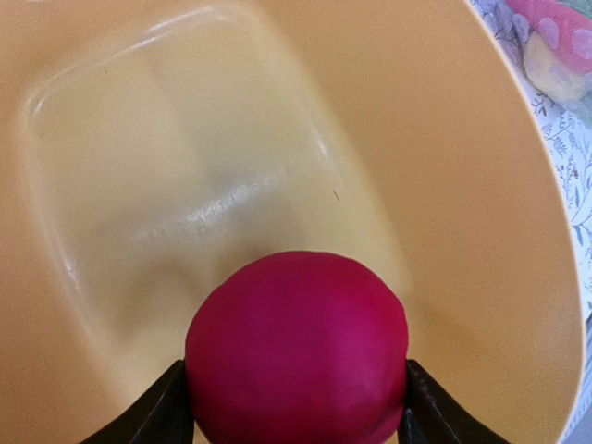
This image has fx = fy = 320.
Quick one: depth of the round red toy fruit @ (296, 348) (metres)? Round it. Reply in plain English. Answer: From the viewpoint of this photo, the round red toy fruit @ (296, 348) is 0.07 metres away.
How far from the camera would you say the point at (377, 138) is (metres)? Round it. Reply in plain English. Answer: The z-distance from the camera to the point at (377, 138) is 0.15 metres.
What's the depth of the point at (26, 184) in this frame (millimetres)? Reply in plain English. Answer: The depth of the point at (26, 184) is 143 millimetres.
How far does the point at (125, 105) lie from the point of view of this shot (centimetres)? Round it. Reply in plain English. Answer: The point at (125, 105) appears at a camera distance of 16 centimetres.
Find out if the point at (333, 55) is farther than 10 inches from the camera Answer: no
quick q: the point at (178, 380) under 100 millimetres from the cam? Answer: yes
